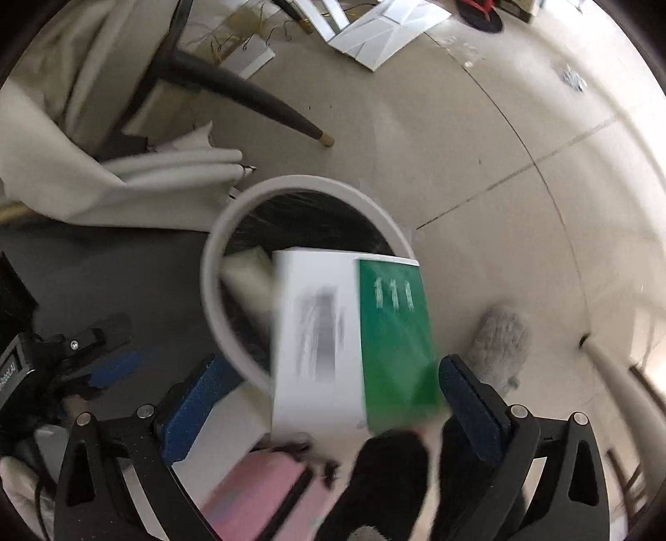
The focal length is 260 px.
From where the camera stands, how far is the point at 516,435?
48 millimetres

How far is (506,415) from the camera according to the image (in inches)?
2.24
